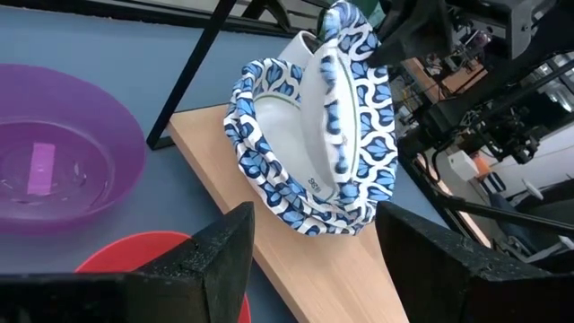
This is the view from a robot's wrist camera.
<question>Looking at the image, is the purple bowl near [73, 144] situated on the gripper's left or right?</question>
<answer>Left.</answer>
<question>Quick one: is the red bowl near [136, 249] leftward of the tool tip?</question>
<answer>Yes.</answer>
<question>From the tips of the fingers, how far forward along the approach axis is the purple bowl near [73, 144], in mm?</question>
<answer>139 millimetres.</answer>
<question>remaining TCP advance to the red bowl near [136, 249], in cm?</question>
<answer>7 centimetres.</answer>
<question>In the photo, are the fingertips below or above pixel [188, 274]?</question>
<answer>Above.</answer>
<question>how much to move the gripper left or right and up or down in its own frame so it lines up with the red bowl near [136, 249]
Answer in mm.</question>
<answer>114 millimetres to the left and 66 millimetres down.</answer>
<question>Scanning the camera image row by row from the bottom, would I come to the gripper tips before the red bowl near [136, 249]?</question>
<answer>No.</answer>
